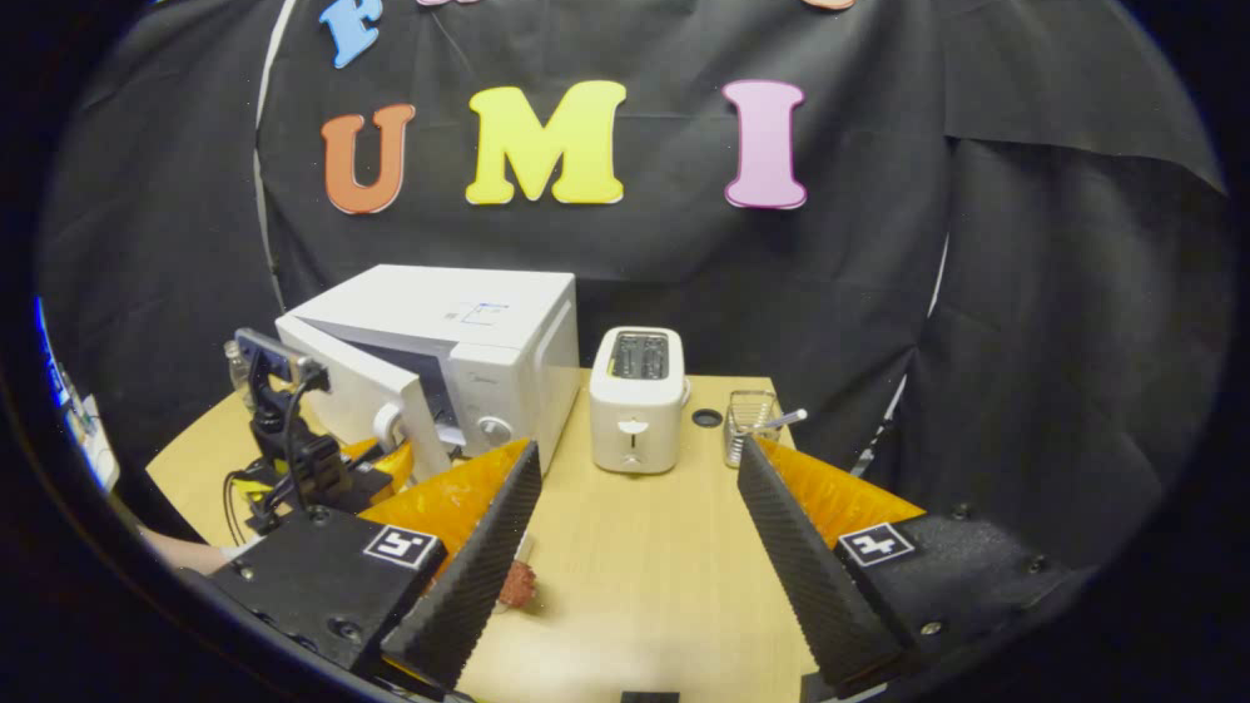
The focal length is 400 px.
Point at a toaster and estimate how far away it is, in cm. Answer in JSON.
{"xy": [639, 386], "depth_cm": 49.8}
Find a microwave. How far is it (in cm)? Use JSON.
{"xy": [472, 327], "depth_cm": 45.9}
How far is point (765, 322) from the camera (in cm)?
82.7
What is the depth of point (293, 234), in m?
0.876
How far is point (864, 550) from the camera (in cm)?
5.9
